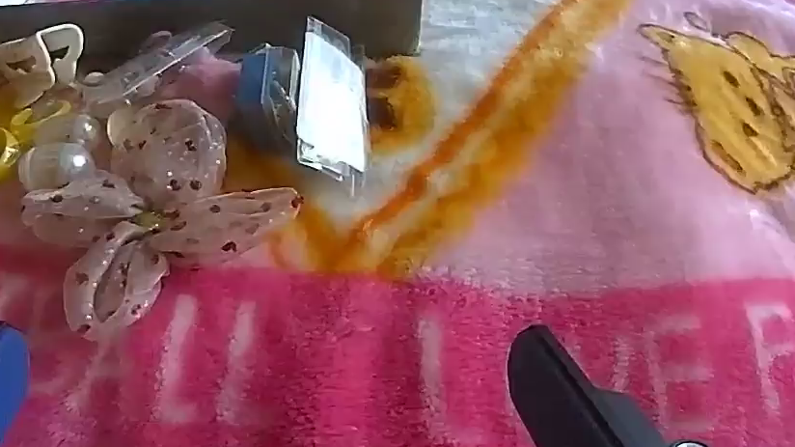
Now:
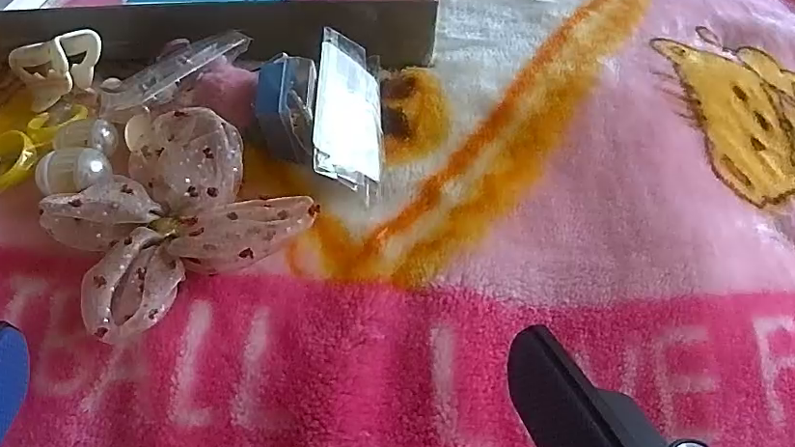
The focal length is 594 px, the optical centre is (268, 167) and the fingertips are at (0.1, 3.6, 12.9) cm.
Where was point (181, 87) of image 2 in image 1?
[163, 79]
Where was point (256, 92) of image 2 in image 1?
[238, 83]
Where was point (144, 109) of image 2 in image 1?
[125, 102]
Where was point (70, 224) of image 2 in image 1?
[52, 220]
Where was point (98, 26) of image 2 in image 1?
[81, 20]
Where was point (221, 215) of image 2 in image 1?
[203, 208]
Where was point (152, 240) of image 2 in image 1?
[135, 235]
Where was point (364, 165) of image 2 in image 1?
[349, 155]
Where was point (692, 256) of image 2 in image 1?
[683, 243]
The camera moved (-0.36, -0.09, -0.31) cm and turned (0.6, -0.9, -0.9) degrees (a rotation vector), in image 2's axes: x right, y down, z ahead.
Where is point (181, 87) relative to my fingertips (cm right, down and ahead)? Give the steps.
Same point in image 1: (163, 79)
Lens distortion: small
Corrected for the turn = (163, 79) rotated by (-0.6, 0.9, 0.9) degrees = (174, 84)
Disparity in x = 174 - 181 = -7 px, too small to triangulate
Depth by eye ~ 27.0 cm
Right of the camera = (x - centre x) * depth / focal length = (181 - 268) * 27.0 / 594 = -4.0 cm
Down from the camera = (y - centre y) * depth / focal length = (87 - 167) * 27.0 / 594 = -3.6 cm
Offset = (right, down, depth) - fingertips = (-4.0, -3.6, 27.0) - (0.1, 3.6, 12.9) = (-4.1, -7.2, 14.1) cm
Between the fingers? no
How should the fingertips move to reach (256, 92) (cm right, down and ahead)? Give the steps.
Same point in image 1: (238, 83)
Lens distortion: small
Corrected for the turn = (238, 83) rotated by (-0.6, 0.9, 0.9) degrees = (249, 89)
Disparity in x = 249 - 256 = -7 px, too small to triangulate
Depth by eye ~ 27.6 cm
Right of the camera = (x - centre x) * depth / focal length = (256 - 268) * 27.6 / 594 = -0.6 cm
Down from the camera = (y - centre y) * depth / focal length = (92 - 167) * 27.6 / 594 = -3.5 cm
Offset = (right, down, depth) - fingertips = (-0.6, -3.5, 27.6) - (0.1, 3.6, 12.9) = (-0.7, -7.1, 14.7) cm
Between the fingers? no
